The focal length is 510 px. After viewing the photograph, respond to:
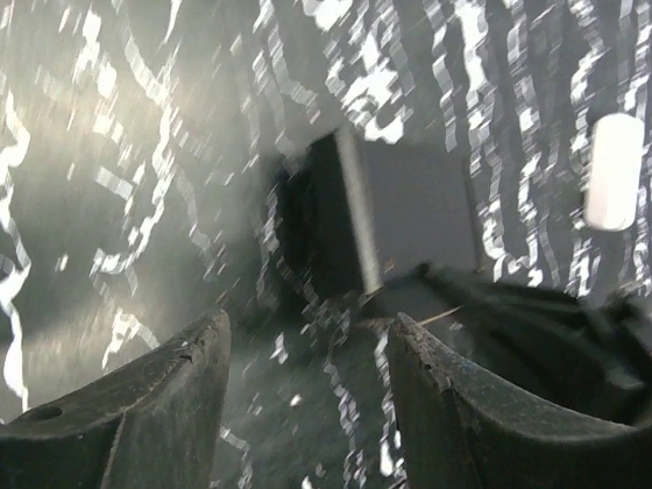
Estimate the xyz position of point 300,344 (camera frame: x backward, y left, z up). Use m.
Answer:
(-0.298, 0.015, -0.059)

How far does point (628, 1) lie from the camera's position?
506mm

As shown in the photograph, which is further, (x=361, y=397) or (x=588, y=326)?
(x=361, y=397)

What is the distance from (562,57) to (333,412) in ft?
1.18

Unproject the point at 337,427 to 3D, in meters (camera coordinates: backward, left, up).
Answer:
(-0.320, -0.007, -0.117)

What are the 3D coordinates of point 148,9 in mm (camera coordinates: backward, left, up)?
(-231, 82, 108)

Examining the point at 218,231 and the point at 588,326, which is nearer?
the point at 588,326

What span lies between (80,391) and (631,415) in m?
0.19

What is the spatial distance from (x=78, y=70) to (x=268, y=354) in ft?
0.56

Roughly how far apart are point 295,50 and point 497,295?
0.565ft

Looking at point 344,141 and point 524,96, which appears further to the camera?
point 524,96

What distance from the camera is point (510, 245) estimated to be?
419mm

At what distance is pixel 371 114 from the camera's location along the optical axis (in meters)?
0.32

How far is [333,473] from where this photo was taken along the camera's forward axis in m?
0.32

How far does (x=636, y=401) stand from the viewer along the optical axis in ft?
0.60

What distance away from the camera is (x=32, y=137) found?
20.6 centimetres

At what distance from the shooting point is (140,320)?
239mm

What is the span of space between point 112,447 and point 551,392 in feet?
0.64

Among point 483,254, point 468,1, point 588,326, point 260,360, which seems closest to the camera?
point 588,326

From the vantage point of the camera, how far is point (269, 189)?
0.28 m

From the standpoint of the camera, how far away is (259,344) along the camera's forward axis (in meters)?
0.28

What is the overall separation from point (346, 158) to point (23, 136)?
14.2cm

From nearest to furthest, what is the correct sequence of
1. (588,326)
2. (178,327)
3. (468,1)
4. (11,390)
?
(11,390), (588,326), (178,327), (468,1)
